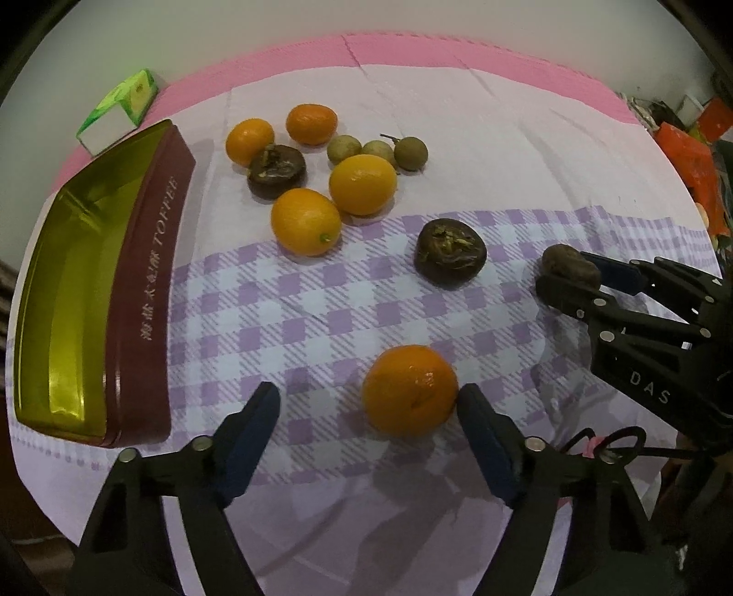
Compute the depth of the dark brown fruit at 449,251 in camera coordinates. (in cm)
Looking through the camera, the dark brown fruit at 449,251 is about 14.9 centimeters away.
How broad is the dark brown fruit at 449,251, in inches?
To grasp the dark brown fruit at 449,251, the gripper must open about 1.6 inches.
